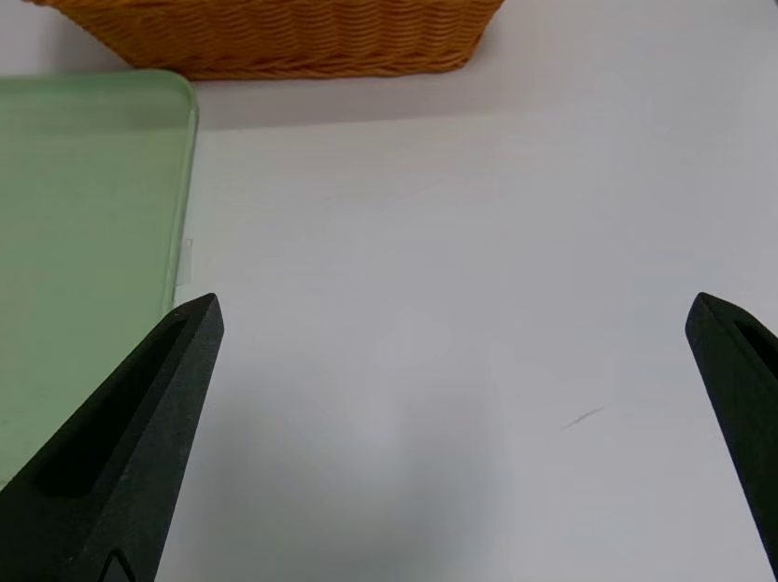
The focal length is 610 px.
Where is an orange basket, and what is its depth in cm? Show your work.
Location: (202, 38)
Edge pixels: (98, 39), (479, 39)
Span in pixels = 479 - 98 = 381 px
Real span ≈ 22.7 cm
Depth = focal length · real span / span in pixels = 610 · 22.7 / 381 = 36.3 cm
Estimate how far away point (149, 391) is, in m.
0.091
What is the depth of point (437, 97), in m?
0.385
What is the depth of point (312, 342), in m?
0.303
